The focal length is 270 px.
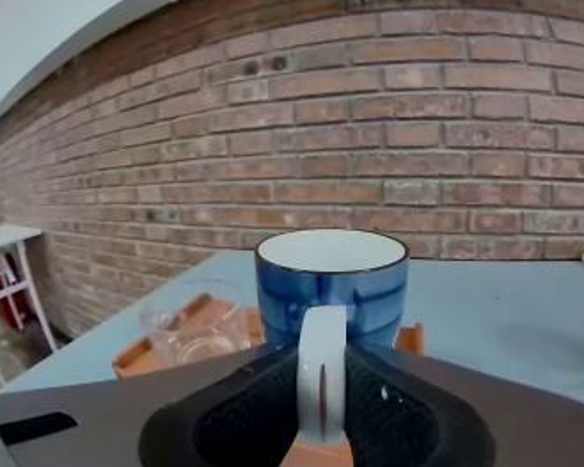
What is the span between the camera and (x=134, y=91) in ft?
2.25

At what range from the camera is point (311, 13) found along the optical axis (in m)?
0.47

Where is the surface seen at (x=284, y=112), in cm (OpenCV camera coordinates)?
(-1.9, -26.1, 55.0)

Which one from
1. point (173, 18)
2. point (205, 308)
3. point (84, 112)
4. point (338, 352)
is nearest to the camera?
point (338, 352)

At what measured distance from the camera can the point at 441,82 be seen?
1.385 feet

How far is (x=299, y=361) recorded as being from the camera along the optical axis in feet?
0.33

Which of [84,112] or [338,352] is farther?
[84,112]

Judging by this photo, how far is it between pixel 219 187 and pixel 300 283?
59.3cm

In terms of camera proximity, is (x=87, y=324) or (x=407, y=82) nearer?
(x=407, y=82)

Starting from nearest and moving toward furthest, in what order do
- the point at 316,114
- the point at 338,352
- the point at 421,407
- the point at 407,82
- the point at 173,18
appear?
the point at 421,407 < the point at 338,352 < the point at 407,82 < the point at 316,114 < the point at 173,18

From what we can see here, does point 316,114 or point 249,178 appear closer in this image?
point 316,114

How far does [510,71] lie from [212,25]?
0.68m

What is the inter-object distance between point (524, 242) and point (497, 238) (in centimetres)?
6.2

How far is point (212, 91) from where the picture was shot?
0.60m

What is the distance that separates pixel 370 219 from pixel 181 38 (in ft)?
2.18

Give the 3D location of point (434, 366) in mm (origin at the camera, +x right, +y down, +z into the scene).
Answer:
(49, 48, 83)

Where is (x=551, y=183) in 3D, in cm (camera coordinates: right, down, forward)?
(51.4, -9.1, 39.1)

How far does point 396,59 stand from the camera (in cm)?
43.8

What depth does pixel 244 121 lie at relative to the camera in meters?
0.59

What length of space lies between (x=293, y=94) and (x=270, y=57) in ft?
0.34

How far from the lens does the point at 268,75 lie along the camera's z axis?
0.54 metres

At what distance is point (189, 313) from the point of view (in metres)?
0.28

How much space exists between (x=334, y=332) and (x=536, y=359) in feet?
1.01
